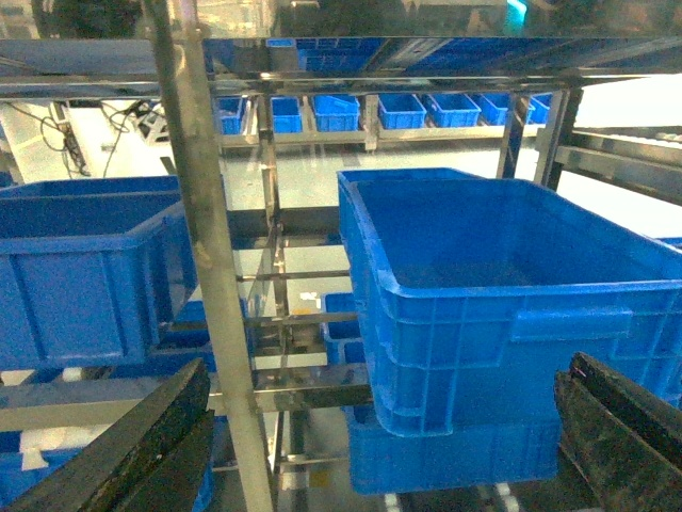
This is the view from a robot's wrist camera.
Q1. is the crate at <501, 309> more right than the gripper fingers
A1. Yep

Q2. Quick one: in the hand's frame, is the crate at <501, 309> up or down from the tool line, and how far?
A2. Down: 14.5 cm

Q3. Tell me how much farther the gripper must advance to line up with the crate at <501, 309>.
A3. About 21.8 cm

